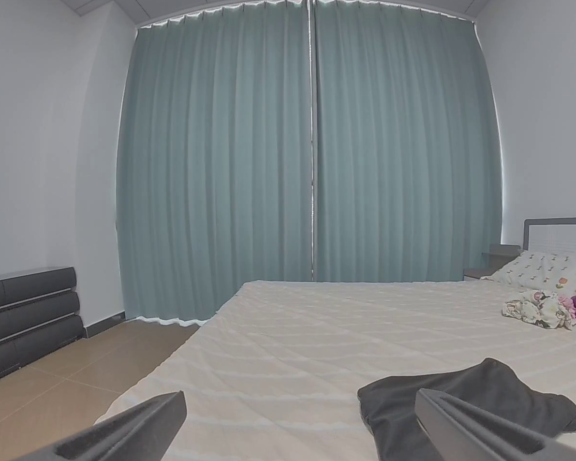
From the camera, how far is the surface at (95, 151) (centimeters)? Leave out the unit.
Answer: 172.3
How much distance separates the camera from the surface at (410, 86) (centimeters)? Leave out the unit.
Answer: 184.4
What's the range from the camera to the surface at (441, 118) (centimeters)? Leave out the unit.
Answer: 181.8
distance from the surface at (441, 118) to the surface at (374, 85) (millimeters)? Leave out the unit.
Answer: 608
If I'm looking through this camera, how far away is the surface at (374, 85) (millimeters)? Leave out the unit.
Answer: 1869
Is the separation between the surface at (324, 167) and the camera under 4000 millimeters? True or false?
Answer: True.
